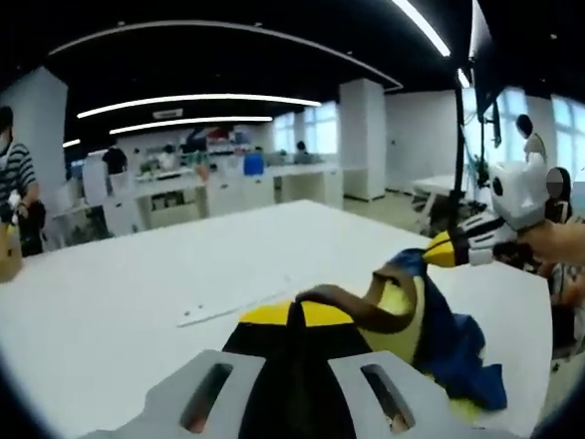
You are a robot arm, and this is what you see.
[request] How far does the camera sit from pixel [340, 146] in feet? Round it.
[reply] 14
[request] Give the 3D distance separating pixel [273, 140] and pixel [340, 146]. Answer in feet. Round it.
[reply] 7
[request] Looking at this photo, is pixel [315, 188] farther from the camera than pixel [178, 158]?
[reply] Nope
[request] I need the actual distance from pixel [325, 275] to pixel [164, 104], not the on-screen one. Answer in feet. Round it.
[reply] 19
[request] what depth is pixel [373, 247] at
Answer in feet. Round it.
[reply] 2
